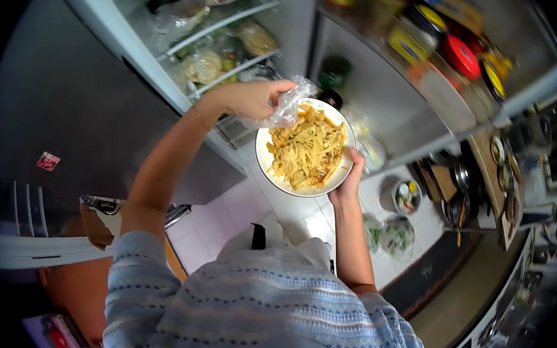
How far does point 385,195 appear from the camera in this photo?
135.3cm

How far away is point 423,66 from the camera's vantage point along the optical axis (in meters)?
0.202

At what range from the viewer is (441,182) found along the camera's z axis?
1.023 metres

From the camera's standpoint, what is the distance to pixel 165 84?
1.335ft

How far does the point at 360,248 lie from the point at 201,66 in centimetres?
79.7

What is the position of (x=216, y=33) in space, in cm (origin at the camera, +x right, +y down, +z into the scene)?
(-28.6, -63.7, 70.6)

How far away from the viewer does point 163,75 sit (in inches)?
14.99

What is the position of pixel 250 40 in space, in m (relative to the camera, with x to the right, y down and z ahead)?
(-0.123, -0.558, 0.688)

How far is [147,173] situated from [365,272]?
0.448 m

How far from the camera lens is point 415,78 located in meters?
0.227

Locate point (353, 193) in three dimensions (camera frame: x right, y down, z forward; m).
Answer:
(0.141, 0.037, 0.357)

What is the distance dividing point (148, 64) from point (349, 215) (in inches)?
21.27

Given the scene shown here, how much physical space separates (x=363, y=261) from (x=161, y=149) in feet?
1.408

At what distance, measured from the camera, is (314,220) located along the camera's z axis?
1.356 m

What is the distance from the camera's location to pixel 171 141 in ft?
0.838

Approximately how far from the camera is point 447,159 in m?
0.891

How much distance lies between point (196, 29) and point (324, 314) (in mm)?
746
